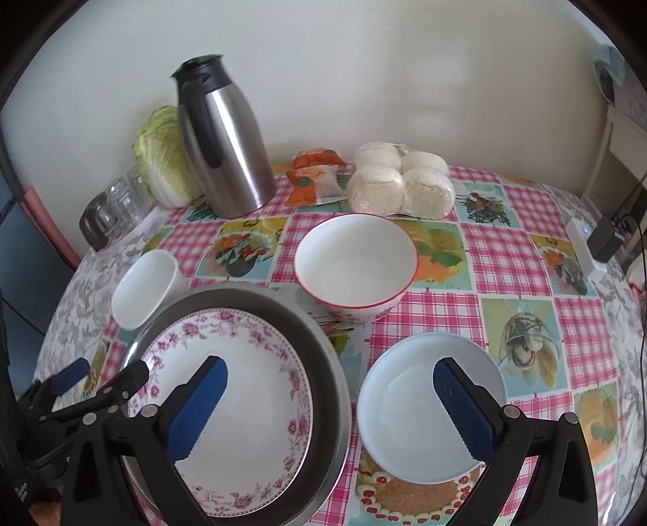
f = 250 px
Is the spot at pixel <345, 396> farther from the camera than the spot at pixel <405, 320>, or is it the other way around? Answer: The spot at pixel <405, 320>.
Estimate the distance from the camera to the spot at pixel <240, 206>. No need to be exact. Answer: 376 mm.
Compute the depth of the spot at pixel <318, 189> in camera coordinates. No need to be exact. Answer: 343 mm.
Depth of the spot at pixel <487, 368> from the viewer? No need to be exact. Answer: 156 mm.
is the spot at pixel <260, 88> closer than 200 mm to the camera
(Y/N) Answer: N.
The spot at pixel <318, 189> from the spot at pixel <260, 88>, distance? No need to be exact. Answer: 273 mm.
